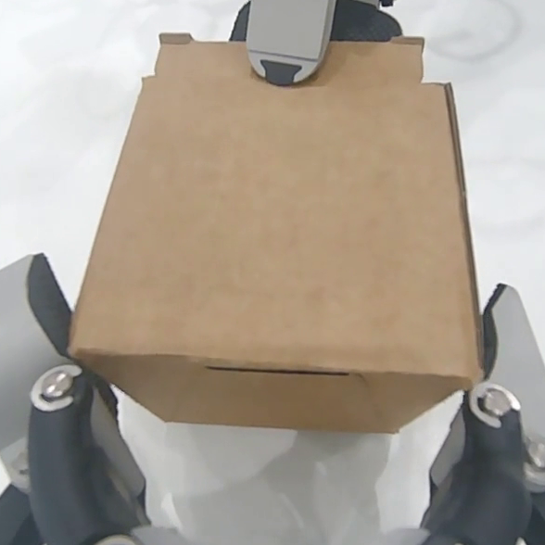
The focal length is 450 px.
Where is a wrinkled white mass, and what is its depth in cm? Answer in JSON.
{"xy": [277, 483], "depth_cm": 14.8}
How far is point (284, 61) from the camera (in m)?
0.113
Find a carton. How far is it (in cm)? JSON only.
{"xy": [285, 245], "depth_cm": 9.3}
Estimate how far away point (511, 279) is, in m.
0.180
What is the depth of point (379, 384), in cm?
8.8
